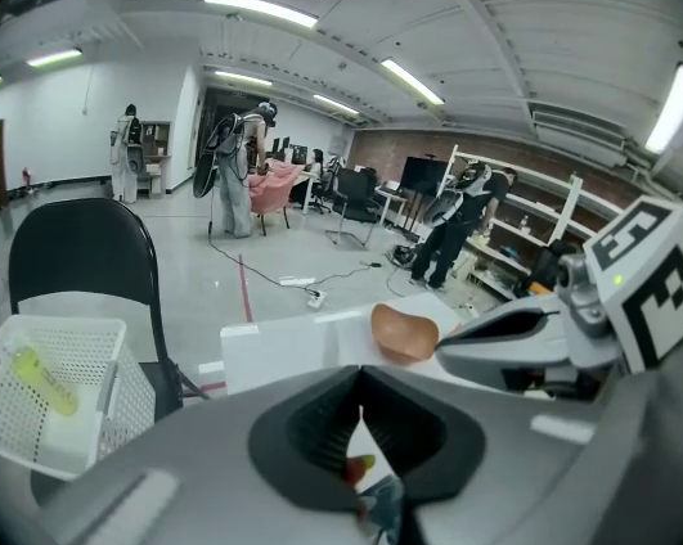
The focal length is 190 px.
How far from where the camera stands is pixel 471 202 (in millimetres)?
1522

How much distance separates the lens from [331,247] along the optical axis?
2380 millimetres

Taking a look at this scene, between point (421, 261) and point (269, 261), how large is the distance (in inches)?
62.63

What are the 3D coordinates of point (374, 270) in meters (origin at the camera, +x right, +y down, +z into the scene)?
(0.371, -0.021, 2.126)

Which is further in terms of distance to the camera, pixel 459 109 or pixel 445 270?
pixel 459 109

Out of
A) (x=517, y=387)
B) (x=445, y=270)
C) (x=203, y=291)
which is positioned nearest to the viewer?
(x=517, y=387)

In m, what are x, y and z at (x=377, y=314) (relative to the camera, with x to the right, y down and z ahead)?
(0.116, 0.137, 0.616)

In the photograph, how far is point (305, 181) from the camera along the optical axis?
350.6 cm

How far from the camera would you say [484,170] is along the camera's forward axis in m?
1.372

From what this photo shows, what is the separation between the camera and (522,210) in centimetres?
225.9

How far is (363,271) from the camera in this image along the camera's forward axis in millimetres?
2021

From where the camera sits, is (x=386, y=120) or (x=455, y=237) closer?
(x=455, y=237)

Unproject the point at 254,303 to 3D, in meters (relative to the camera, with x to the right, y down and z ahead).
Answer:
(-0.576, 0.207, 1.223)

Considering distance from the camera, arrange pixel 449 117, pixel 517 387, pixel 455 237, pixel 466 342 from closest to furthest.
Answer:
pixel 517 387
pixel 466 342
pixel 455 237
pixel 449 117

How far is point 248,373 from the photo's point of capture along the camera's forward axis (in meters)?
0.414

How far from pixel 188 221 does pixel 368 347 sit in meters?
2.579

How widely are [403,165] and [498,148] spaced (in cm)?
229.7

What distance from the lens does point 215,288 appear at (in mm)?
1240

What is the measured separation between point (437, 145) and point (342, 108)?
276.2cm

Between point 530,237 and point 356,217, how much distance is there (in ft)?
7.572

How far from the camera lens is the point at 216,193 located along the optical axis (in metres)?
3.312

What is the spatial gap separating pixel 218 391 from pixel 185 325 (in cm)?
45.4

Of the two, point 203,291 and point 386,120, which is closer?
point 203,291
